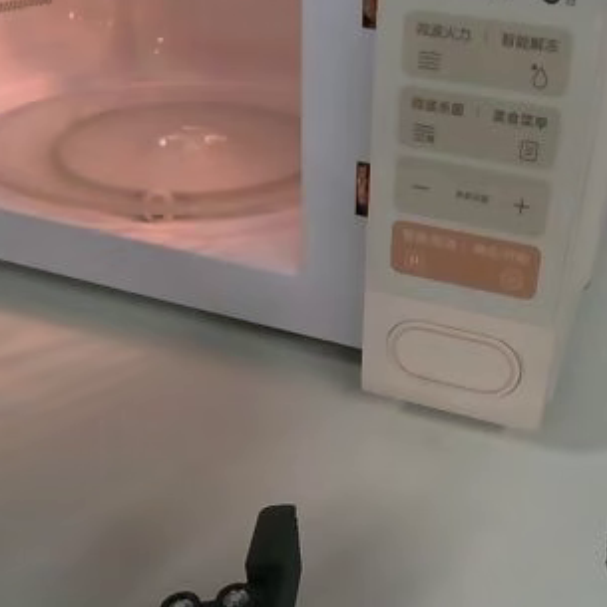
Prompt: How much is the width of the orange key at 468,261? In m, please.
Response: 0.021 metres

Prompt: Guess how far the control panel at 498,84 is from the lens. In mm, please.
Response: 268 millimetres

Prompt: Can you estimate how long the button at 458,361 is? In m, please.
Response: 0.056 metres

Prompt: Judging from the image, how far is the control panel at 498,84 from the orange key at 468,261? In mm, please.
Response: 69 millimetres

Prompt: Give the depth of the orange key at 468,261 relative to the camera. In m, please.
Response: 0.301 metres

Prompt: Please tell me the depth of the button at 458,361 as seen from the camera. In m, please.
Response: 0.323 metres

